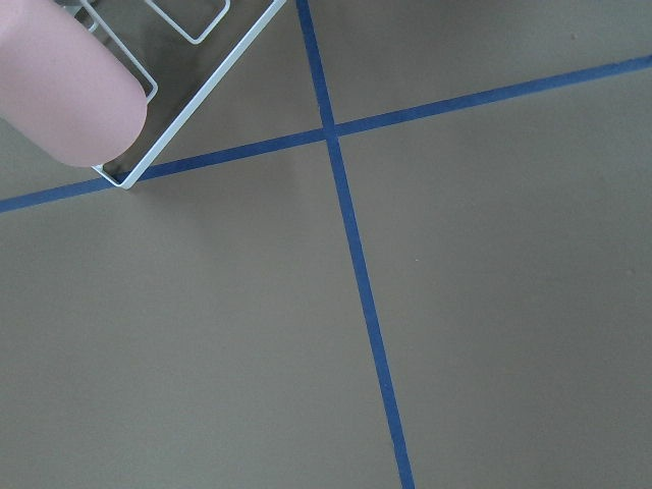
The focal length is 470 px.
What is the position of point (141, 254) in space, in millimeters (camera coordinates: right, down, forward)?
(-149, 6, 381)

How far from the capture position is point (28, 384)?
0.38 meters

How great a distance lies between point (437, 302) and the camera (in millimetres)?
374

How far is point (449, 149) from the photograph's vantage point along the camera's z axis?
377 mm

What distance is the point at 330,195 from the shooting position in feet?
1.24

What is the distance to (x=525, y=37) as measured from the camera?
37.7 centimetres

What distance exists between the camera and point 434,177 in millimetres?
376

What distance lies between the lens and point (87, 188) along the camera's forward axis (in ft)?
1.26

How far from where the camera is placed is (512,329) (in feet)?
1.22

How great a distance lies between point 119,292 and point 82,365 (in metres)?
0.07

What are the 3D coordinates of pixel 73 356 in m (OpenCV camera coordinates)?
(-0.203, 0.087, 0.380)

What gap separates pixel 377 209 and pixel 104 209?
0.721 feet

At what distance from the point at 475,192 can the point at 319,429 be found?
0.23 m

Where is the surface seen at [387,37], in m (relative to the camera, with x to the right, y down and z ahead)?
(0.049, -0.168, 0.379)

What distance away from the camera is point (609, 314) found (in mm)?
371

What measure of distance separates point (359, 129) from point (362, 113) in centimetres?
1.3

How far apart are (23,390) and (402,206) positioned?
1.112 feet

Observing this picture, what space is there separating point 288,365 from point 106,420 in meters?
0.15
